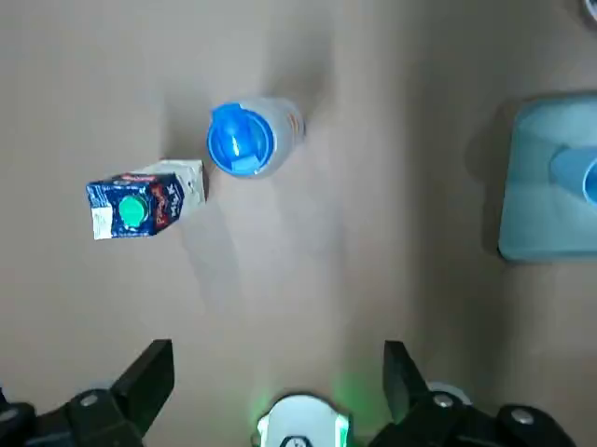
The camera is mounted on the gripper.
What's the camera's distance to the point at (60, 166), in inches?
24.4
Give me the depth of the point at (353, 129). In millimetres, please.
563
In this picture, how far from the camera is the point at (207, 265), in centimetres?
66.0
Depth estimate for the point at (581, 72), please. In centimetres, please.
51.3
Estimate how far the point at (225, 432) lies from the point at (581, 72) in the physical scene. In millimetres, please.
922
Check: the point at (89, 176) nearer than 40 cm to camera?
Nope
